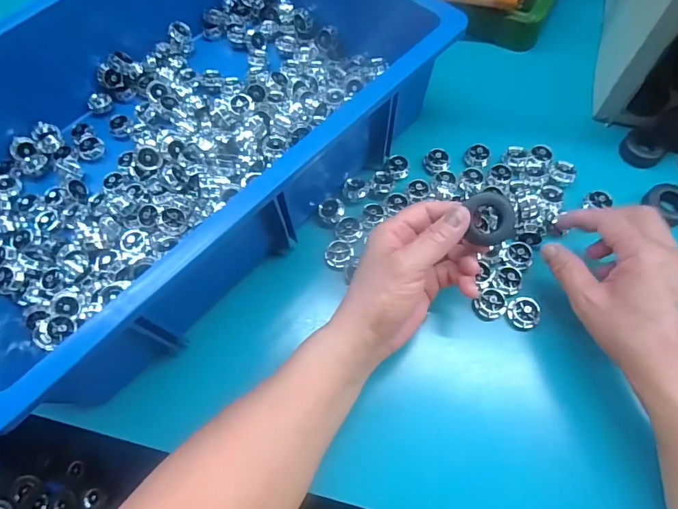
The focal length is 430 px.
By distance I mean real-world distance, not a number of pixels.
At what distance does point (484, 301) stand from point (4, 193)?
1.505 feet

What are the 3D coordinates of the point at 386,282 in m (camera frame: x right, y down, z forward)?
(0.032, 0.019, 0.283)

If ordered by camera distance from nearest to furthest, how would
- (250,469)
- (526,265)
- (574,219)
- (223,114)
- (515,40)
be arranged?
(250,469) < (574,219) < (526,265) < (223,114) < (515,40)

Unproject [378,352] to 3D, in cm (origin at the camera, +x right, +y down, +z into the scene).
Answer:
(2.8, 6.9, 30.1)

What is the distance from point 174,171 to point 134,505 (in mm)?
263

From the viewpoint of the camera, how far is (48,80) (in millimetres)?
471

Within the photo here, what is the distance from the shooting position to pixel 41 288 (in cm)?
37.4

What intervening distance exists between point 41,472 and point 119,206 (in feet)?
1.378

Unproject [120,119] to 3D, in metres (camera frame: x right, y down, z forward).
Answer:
(-0.226, -0.139, 0.446)

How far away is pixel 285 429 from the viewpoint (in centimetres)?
27.7

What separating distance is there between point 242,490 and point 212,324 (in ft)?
0.485

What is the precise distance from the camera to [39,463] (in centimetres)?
55.9

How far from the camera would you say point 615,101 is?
1.402ft

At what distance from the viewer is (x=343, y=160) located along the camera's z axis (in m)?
0.418

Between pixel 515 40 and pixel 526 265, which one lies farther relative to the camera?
pixel 515 40

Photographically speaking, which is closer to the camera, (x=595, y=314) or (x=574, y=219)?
(x=595, y=314)

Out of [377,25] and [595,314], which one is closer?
[595,314]

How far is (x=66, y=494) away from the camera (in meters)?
0.531

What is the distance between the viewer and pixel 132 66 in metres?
0.467

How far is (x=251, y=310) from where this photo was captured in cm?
39.5

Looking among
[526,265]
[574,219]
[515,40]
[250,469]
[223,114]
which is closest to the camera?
[250,469]

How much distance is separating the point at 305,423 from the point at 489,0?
466 mm

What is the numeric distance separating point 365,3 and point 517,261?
29.3cm
